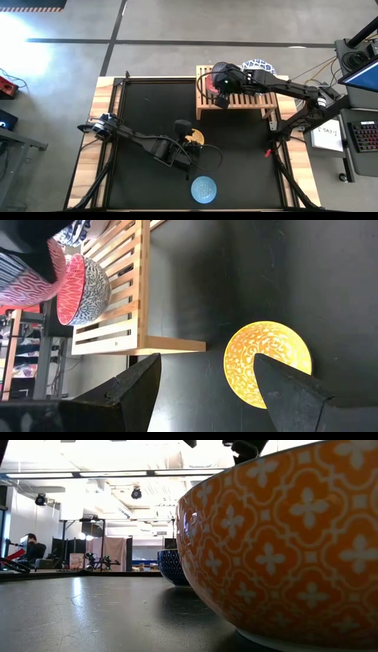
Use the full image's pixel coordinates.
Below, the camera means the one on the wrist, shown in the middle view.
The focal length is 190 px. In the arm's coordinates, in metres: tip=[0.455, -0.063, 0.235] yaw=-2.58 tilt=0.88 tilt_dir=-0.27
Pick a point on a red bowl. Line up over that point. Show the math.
Red bowl: at (83, 285)
Spot straight below the gripper: (297, 370)
Offset right in the image ≈ -0.229 m
Offset up in the image ≈ 0.126 m
Image right, in the arm's axes = (cos(yaw), sin(yaw)) = (cos(-2.58), sin(-2.58)) = (-0.846, -0.533)
Image up, in the arm's axes = (-sin(yaw), cos(yaw)) = (0.533, -0.846)
Move = offset right × image right + offset up × image up = -0.229 × (-0.846, -0.533) + 0.126 × (0.533, -0.846) = (0.261, 0.015) m
Target = tip + move = (0.455, -0.063) + (0.261, 0.015) = (0.716, -0.048) m
Distance to move = √(0.261² + 0.015²) = 0.261 m
Lined up already (within 0.02 m)? 0.261 ≥ 0.02, so no
